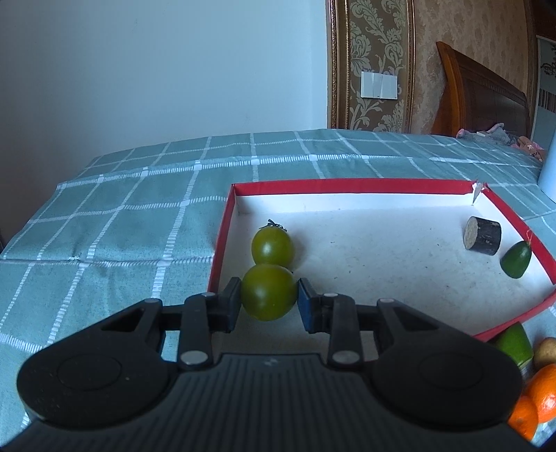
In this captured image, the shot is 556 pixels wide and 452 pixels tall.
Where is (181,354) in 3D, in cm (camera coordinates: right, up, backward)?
(-2.4, -3.7, -6.1)

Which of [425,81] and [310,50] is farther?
[425,81]

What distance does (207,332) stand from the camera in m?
0.074

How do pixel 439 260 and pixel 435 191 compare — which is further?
pixel 435 191

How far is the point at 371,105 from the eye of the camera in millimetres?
758

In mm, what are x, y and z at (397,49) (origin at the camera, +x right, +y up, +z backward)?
(443, 591, -679)

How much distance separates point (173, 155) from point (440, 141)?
0.601m

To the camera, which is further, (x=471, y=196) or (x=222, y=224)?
(x=471, y=196)

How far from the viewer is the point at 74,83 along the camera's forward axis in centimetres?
48.4

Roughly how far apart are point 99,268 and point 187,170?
0.216m

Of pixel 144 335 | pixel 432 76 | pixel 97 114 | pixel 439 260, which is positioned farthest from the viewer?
pixel 432 76

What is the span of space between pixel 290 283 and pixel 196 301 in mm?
60

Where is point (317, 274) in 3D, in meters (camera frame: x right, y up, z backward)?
(0.036, -0.042, -0.194)

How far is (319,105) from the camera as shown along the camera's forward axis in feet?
2.420

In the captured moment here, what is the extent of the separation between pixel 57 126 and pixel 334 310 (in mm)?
824

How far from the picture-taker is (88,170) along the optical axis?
0.431 metres

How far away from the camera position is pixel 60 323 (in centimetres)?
14.7

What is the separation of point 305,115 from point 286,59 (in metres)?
0.195

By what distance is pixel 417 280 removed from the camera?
18.1 cm

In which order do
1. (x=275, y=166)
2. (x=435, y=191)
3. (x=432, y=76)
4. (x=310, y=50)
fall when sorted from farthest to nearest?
(x=432, y=76) → (x=310, y=50) → (x=275, y=166) → (x=435, y=191)

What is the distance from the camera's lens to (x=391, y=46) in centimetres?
66.7

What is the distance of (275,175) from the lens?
35.0 centimetres

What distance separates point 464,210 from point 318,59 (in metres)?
0.627
